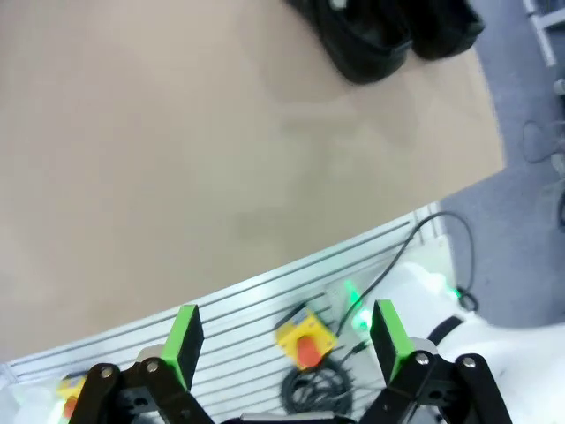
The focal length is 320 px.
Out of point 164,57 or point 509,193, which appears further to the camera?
point 509,193

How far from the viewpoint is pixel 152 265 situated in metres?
0.360

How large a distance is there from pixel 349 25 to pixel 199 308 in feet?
1.538

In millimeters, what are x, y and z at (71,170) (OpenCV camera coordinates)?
(-257, -59, 328)

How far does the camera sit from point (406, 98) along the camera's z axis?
1.150 feet

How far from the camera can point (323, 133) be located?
351 mm

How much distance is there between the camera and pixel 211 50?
320 mm

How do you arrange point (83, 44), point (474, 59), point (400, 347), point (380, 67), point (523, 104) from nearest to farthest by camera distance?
1. point (400, 347)
2. point (380, 67)
3. point (83, 44)
4. point (474, 59)
5. point (523, 104)

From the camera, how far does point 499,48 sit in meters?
1.222

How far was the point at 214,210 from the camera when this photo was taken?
35.6cm

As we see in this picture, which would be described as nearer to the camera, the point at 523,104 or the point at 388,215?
the point at 388,215

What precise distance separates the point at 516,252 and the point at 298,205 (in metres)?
1.677

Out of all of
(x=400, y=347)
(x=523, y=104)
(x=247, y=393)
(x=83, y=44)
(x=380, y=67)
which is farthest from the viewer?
(x=523, y=104)

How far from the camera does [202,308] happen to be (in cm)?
51.8

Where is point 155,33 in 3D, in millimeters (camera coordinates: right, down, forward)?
(-147, -215, 309)

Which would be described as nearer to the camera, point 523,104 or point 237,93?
point 237,93

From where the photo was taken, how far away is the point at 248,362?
1.792 ft

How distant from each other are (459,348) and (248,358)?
0.371m

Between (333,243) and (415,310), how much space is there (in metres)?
0.175

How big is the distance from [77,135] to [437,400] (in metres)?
0.412

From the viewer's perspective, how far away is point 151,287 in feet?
1.198

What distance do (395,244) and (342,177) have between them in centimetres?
22.2

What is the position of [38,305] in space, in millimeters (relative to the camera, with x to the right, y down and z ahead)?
(-350, 125, 353)
